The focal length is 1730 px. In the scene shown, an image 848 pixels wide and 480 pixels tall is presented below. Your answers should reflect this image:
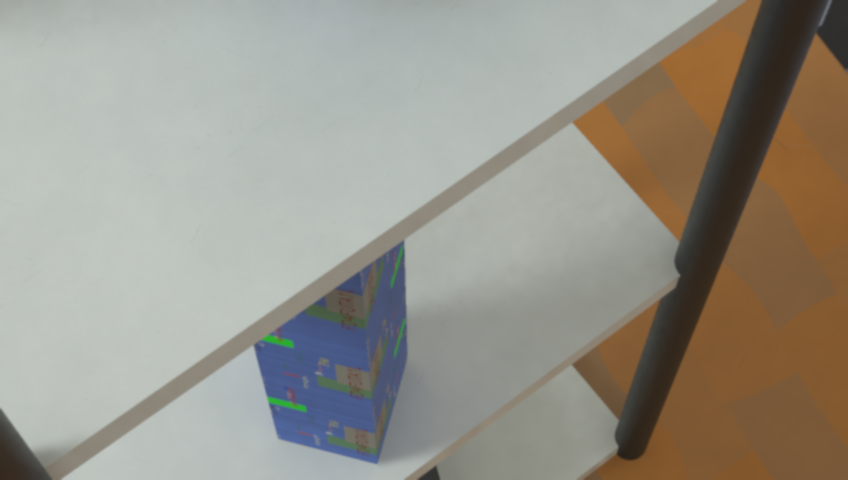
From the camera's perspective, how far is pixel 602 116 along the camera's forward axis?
1003mm

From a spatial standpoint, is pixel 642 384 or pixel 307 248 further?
pixel 642 384

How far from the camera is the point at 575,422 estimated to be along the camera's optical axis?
0.916m

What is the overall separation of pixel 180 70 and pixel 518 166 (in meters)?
0.273

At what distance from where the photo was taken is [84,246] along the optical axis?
1.440ft

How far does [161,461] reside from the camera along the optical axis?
0.662m

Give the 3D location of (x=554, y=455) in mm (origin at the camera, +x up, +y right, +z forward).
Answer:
(-113, 68, 909)

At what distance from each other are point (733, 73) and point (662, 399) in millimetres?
262

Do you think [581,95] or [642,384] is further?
[642,384]

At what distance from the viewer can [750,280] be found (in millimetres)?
962

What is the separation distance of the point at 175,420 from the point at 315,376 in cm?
10.8

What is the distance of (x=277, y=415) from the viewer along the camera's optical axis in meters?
0.635

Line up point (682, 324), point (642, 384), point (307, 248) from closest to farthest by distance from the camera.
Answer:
point (307, 248) → point (682, 324) → point (642, 384)

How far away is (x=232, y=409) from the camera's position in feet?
2.199

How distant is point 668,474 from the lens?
918mm

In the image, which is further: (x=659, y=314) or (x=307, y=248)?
(x=659, y=314)

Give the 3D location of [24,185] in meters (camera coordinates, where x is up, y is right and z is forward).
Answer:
(0.014, -0.103, 0.446)

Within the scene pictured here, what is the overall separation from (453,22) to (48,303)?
0.427 ft

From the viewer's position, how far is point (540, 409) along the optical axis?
0.919 m

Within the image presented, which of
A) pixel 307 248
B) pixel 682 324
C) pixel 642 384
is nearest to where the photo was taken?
pixel 307 248

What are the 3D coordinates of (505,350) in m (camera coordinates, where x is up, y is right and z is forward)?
(-0.043, 0.032, 0.680)

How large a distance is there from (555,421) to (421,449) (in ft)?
0.861

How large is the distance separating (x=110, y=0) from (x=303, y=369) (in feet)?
0.526
